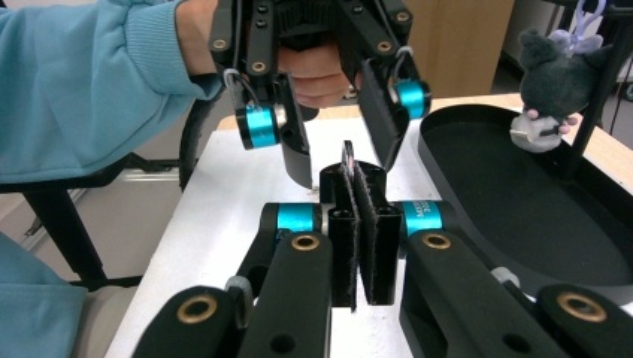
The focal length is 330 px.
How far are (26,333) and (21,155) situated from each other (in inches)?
7.44

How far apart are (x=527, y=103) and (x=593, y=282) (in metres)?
0.177

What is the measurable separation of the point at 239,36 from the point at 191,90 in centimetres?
16.3

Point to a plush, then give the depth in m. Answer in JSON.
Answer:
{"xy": [548, 85], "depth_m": 0.310}

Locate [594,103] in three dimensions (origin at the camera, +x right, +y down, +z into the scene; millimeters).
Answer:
(262, -71, 302)

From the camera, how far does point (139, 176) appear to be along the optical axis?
175.3 cm

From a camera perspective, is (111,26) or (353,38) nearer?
(353,38)

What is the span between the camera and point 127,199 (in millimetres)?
1605

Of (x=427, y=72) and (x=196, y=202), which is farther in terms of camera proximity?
(x=427, y=72)

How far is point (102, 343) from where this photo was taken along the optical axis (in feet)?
1.337

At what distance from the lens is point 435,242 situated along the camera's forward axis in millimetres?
68

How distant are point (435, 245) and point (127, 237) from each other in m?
1.588

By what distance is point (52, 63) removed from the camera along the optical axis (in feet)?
0.888

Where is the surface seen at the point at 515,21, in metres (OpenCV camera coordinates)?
(1.323, -1.046, 2.126)

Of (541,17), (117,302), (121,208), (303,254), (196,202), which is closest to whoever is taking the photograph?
(303,254)

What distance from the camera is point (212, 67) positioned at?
0.933ft

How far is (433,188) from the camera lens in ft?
1.217

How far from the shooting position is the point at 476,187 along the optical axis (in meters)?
0.368
